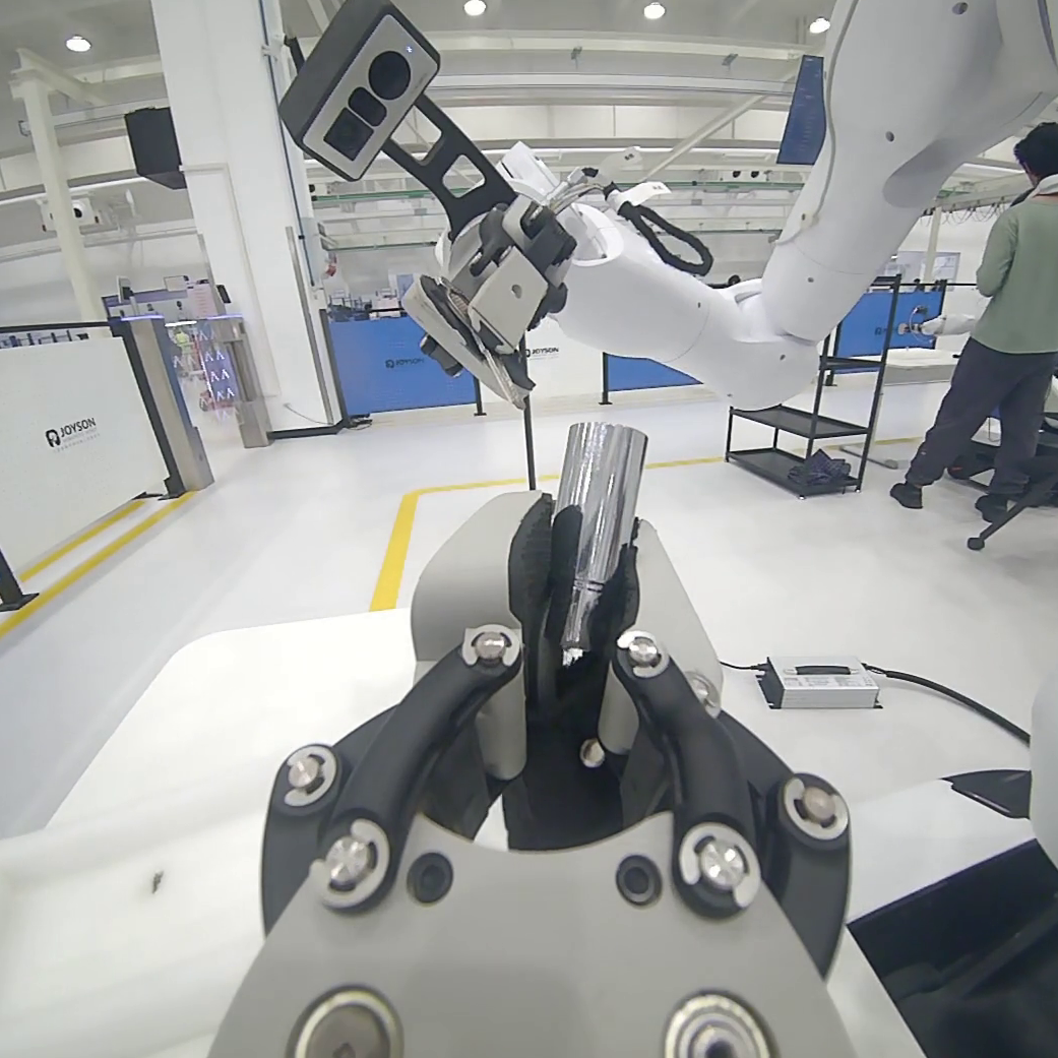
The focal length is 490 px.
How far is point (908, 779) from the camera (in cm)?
105.7
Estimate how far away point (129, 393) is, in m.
2.963
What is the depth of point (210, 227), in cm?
385.0
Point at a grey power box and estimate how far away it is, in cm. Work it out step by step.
Position in the image: (791, 682)
Edges: (758, 682), (875, 682)
Span in the image = 875 - 758 = 117 px
True span ≈ 29.4 cm
Depth = focal length × true span / span in the image = 490 × 29.4 / 117 = 123.1 cm
